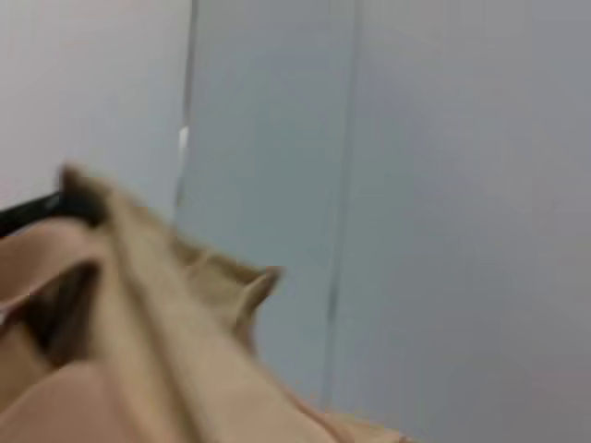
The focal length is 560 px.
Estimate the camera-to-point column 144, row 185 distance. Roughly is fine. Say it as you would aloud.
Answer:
Thirty-eight inches
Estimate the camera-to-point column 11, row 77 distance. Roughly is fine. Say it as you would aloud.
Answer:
Thirty-two inches
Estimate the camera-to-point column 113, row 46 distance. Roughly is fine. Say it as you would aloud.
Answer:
Thirty-six inches
